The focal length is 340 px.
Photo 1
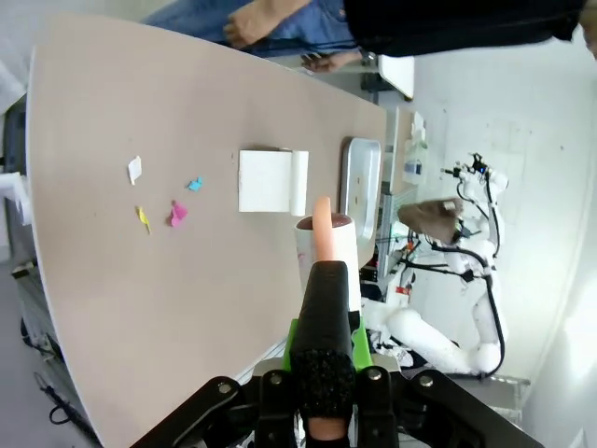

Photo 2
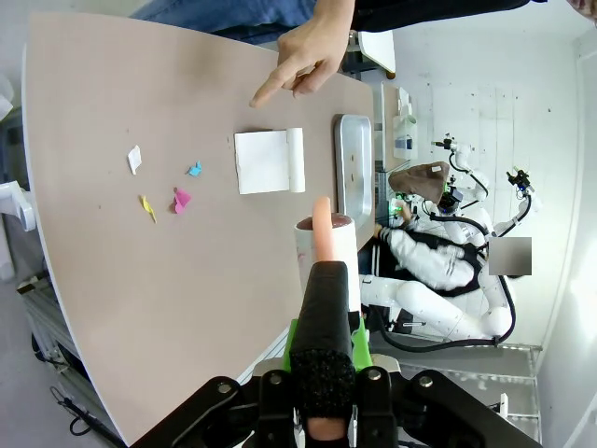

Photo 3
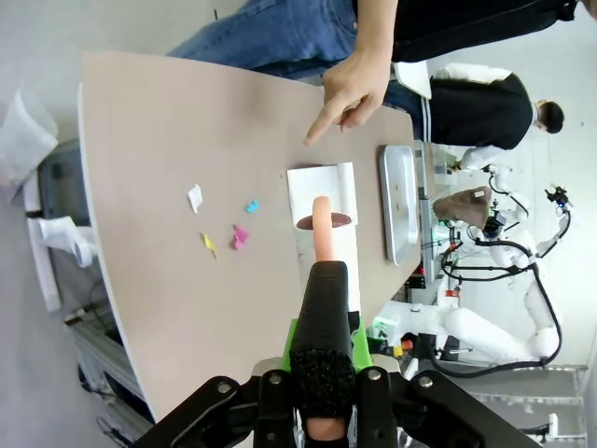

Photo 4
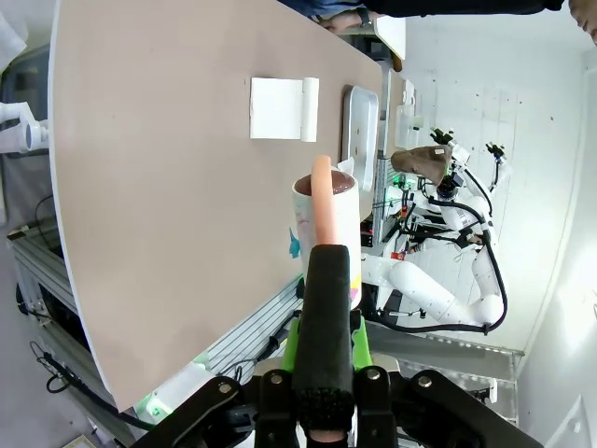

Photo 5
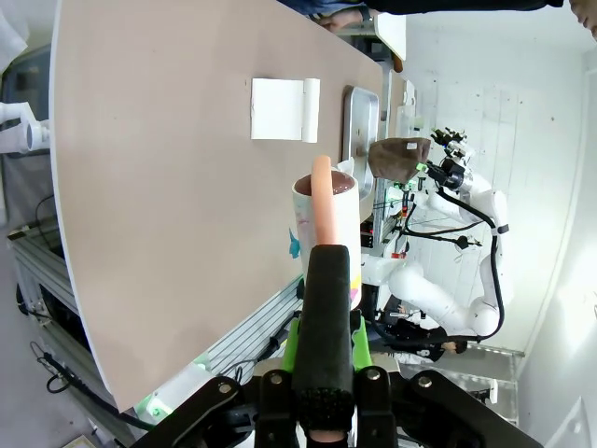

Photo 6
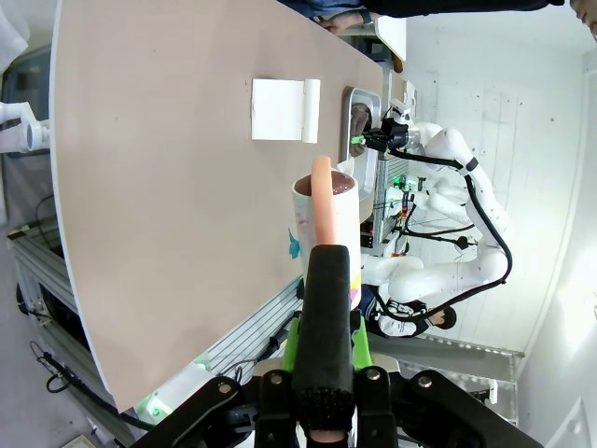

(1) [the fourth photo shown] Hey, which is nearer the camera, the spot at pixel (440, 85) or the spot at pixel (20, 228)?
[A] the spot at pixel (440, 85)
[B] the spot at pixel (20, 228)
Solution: [B] the spot at pixel (20, 228)
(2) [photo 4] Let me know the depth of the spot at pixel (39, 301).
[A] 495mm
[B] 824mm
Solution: [B] 824mm
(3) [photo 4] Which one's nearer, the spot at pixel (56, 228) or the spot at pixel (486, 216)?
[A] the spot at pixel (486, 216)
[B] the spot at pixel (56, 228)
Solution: [B] the spot at pixel (56, 228)
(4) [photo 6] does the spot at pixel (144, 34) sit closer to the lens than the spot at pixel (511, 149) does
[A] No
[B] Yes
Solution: [B] Yes
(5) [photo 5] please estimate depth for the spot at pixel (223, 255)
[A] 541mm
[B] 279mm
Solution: [A] 541mm
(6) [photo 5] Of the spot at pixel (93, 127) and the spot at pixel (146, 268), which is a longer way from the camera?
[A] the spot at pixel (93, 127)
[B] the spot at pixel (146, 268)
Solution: [B] the spot at pixel (146, 268)
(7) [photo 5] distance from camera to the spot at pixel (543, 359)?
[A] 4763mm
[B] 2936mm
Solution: [B] 2936mm
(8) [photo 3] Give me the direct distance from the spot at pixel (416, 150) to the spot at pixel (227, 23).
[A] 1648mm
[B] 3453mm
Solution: [A] 1648mm
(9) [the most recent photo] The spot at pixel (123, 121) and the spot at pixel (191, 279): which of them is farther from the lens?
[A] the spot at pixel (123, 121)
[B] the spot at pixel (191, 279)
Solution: [B] the spot at pixel (191, 279)
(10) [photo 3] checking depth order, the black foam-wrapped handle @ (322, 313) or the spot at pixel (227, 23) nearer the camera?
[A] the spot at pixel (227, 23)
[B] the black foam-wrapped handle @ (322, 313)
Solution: [B] the black foam-wrapped handle @ (322, 313)
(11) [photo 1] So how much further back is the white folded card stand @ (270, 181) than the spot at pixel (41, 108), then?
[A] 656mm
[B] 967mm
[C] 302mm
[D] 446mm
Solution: [C] 302mm
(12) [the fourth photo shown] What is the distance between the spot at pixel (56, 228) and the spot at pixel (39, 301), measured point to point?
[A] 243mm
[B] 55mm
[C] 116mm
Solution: [A] 243mm
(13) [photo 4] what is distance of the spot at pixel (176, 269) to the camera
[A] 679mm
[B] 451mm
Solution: [B] 451mm
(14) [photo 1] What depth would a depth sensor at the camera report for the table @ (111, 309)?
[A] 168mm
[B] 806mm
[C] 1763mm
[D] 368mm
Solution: [D] 368mm
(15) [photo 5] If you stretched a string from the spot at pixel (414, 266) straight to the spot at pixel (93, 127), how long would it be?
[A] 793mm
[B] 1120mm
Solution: [B] 1120mm
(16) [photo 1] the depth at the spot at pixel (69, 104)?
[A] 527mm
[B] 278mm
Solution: [B] 278mm
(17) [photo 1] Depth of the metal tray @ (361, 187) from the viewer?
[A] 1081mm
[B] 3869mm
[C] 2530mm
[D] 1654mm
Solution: [A] 1081mm
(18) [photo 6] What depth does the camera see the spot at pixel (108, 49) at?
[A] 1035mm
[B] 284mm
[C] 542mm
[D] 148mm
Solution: [B] 284mm
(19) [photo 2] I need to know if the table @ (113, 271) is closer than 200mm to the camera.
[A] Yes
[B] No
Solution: [B] No
